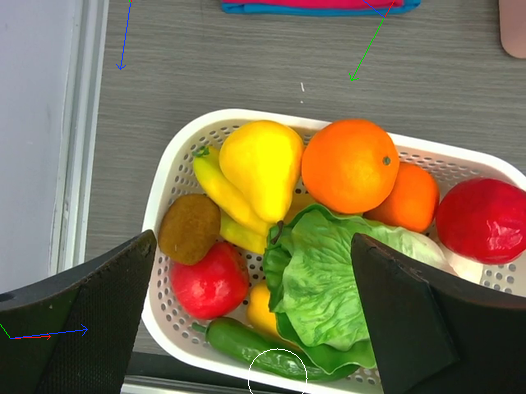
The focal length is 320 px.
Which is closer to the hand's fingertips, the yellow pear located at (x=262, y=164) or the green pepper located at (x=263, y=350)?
It would be the yellow pear.

